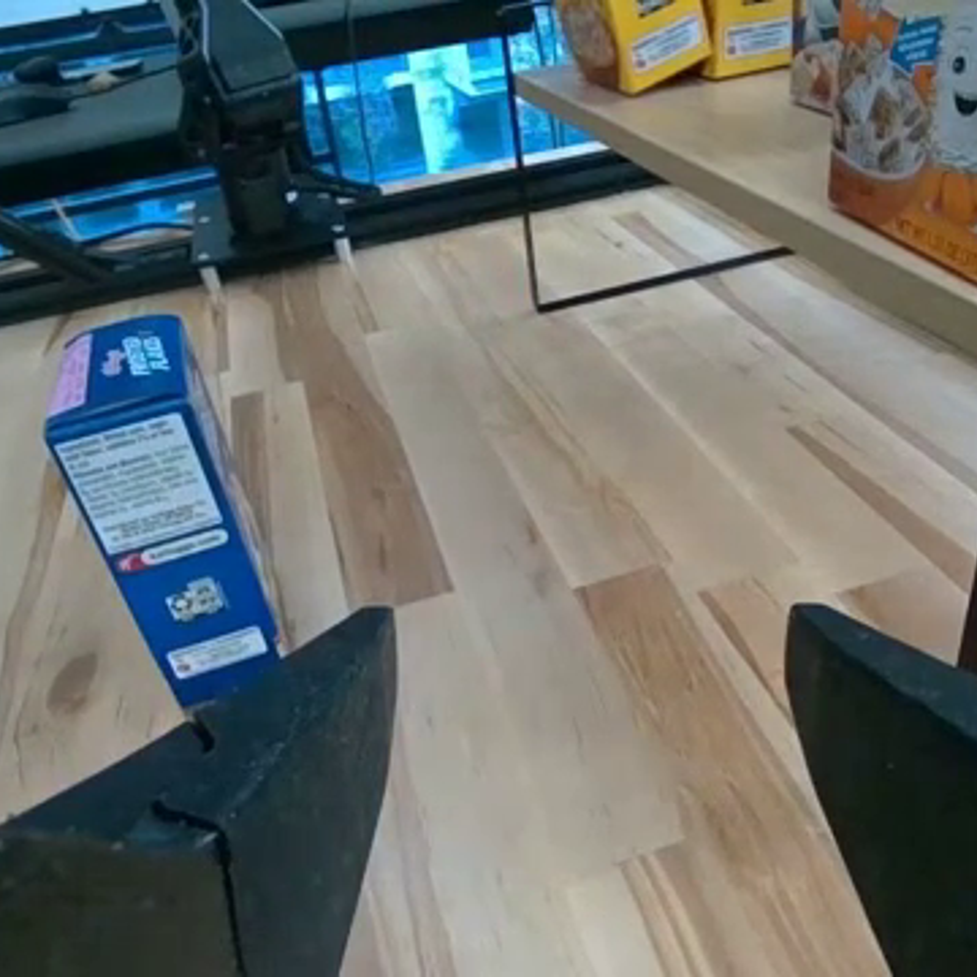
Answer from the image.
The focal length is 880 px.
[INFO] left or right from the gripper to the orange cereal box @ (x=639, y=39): right
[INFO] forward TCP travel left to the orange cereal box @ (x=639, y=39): 34.3 cm
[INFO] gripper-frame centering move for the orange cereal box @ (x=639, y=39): 4.2 cm to the right; 10.6 cm up
